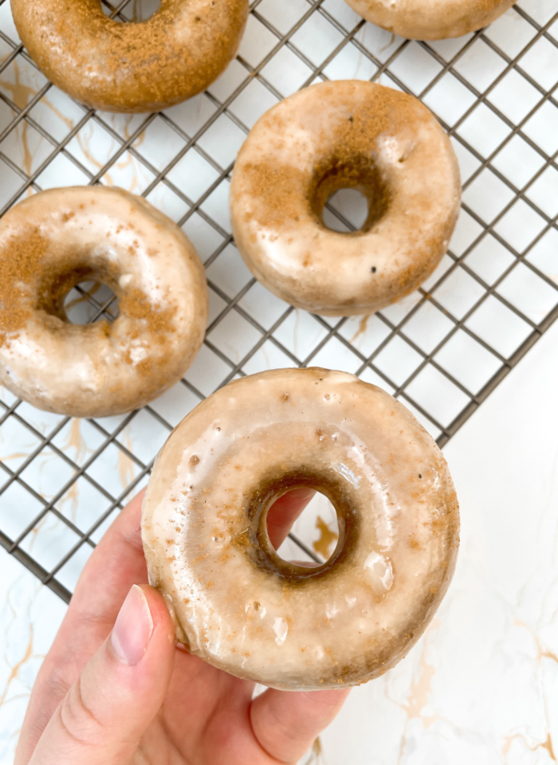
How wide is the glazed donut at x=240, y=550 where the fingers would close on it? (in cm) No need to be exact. 8 cm.
